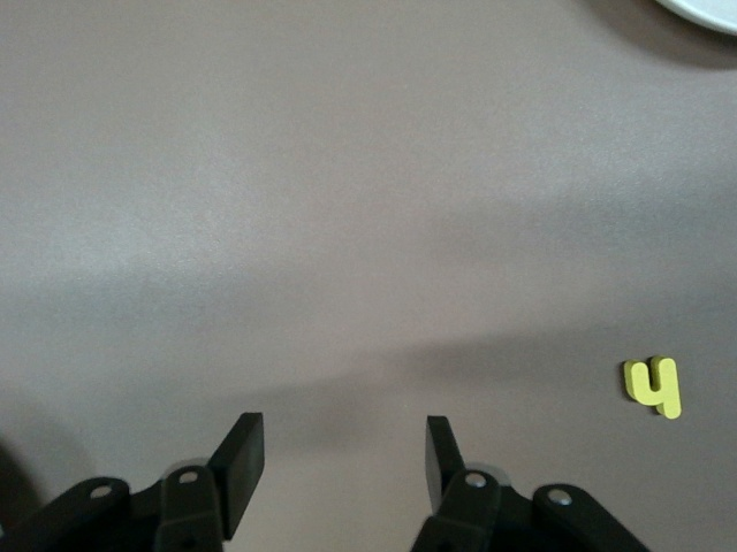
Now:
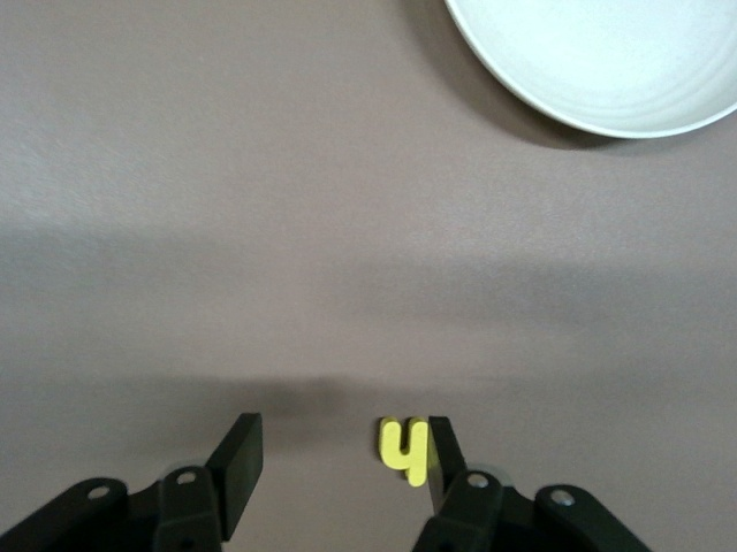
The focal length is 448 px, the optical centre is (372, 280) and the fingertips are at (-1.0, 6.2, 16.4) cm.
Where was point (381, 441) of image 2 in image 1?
[629, 382]
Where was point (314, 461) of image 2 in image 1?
[570, 410]
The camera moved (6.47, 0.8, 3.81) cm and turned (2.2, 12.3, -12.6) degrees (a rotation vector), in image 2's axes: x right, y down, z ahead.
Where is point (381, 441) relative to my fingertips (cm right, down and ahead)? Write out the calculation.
Match in image 1: (629, 382)
Lens distortion: small
Corrected for the turn = (629, 382) rotated by (-2.2, -12.3, 12.6) degrees = (489, 430)
Disparity in x = 489 − 381 = 108 px
Pixels from centre = 489 − 372 = 117 px
Depth = (focal length × move right − pixels from centre × move ahead) ÷ disparity = (448 × 6.47 − 117 × 3.81) ÷ 108 = (2898.56 − 445.77) ÷ 108 = 2452.79 ÷ 108 = 22.7 cm
Right of the camera = (x − centre x) × depth ÷ focal length = (381 − 372) × 22.7 ÷ 448 = 0.5 cm
Down from the camera = (y − centre y) × depth ÷ focal length = (441 − 280) × 22.7 ÷ 448 = 8.2 cm
Offset = (right, down, depth) − fingertips = (0.5, 8.2, 22.7) − (-1.0, 6.2, 16.4) = (1.5, 2.0, 6.3) cm
If I closed now, would that point be between the fingertips? no
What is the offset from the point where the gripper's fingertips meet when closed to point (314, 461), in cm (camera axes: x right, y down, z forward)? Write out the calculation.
Match in image 1: (570, 410)
Lens distortion: small
Corrected for the turn = (570, 410) rotated by (-2.2, -12.3, 12.6) degrees = (434, 448)
Disparity in x = 434 − 314 = 120 px
Pixels from centre = 434 − 372 = 62 px
Depth = (focal length × move right − pixels from centre × move ahead) ÷ disparity = (448 × 6.47 − 62 × 3.81) ÷ 120 = (2898.56 − 236.22) ÷ 120 = 2662.34 ÷ 120 = 22.2 cm
Right of the camera = (x − centre x) × depth ÷ focal length = (314 − 372) × 22.2 ÷ 448 = -2.9 cm
Down from the camera = (y − centre y) × depth ÷ focal length = (461 − 280) × 22.2 ÷ 448 = 9.0 cm
Offset = (right, down, depth) − fingertips = (-2.9, 9.0, 22.2) − (-1.0, 6.2, 16.4) = (-1.9, 2.8, 5.8) cm
If I closed now, would that point be between the fingertips? no
